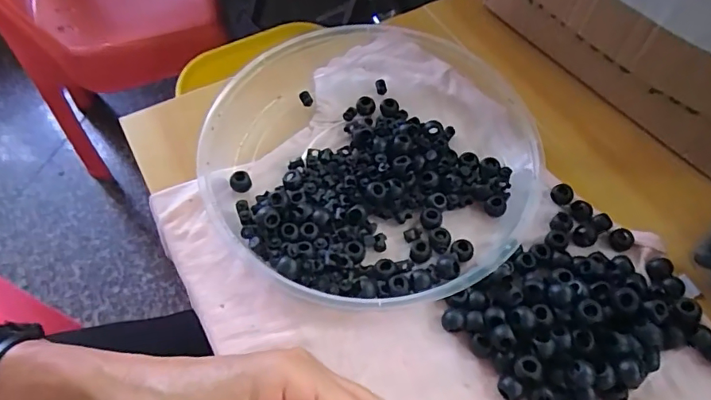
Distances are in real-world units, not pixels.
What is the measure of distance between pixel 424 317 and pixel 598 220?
144mm

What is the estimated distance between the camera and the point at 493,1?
1.530ft

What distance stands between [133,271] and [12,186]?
1.042 ft

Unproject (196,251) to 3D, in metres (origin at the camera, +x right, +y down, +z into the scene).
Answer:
(-0.109, 0.036, 0.340)

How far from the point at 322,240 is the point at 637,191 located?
0.251 metres

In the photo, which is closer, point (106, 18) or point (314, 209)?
point (314, 209)

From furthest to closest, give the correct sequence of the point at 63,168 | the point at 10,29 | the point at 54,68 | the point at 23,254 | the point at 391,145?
the point at 63,168, the point at 23,254, the point at 54,68, the point at 10,29, the point at 391,145

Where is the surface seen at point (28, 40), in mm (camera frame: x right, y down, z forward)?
(-445, -217, 687)

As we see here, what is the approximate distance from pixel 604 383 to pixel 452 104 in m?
0.238

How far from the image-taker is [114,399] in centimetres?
22.8

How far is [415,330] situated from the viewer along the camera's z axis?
1.011 feet

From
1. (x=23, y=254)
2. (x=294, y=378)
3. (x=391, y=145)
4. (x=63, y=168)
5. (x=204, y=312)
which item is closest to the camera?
(x=294, y=378)

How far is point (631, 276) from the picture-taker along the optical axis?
30.7 centimetres

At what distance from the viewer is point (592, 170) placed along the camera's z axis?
390mm

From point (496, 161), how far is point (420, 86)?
101 millimetres

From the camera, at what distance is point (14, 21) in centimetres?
65.6

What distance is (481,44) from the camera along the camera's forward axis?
18.46 inches

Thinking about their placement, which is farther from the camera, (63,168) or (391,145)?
(63,168)

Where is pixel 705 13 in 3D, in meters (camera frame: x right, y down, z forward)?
(0.223, -0.118, 0.301)

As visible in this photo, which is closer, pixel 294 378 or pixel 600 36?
pixel 294 378

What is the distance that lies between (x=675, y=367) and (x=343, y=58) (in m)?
0.341

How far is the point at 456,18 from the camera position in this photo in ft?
1.583

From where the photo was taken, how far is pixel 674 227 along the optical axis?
1.162ft
